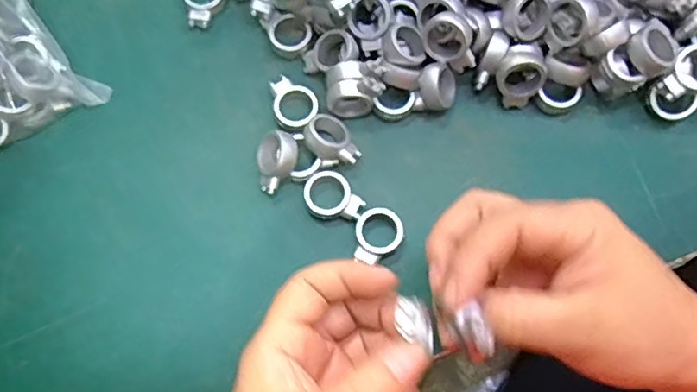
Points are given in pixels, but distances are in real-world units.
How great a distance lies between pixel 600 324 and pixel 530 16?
192 mm

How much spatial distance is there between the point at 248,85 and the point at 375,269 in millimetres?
155

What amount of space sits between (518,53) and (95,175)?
25.1cm

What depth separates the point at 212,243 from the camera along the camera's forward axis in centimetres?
32.1

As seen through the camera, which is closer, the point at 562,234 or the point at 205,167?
the point at 562,234

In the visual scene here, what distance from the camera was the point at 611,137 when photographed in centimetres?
34.3

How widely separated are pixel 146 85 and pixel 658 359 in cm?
30.1

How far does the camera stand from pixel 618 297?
0.223 metres

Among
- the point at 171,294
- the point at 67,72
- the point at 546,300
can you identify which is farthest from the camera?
the point at 67,72

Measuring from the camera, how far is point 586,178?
336 mm

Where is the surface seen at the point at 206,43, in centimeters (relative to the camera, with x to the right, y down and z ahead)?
(-8.7, -9.3, 35.7)

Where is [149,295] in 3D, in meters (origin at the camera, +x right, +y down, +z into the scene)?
(-0.109, 0.055, 0.311)

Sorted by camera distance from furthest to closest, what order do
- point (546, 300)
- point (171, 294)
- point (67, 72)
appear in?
point (67, 72), point (171, 294), point (546, 300)

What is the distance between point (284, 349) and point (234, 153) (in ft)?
0.455

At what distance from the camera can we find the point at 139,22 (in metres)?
0.362

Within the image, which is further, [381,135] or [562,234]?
[381,135]

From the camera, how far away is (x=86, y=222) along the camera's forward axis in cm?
32.3

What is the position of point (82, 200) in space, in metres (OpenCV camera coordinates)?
(-0.152, 0.003, 0.327)

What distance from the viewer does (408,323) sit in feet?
0.726

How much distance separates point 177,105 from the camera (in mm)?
345

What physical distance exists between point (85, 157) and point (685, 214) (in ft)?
1.125

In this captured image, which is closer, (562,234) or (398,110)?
(562,234)

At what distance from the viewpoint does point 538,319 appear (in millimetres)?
225
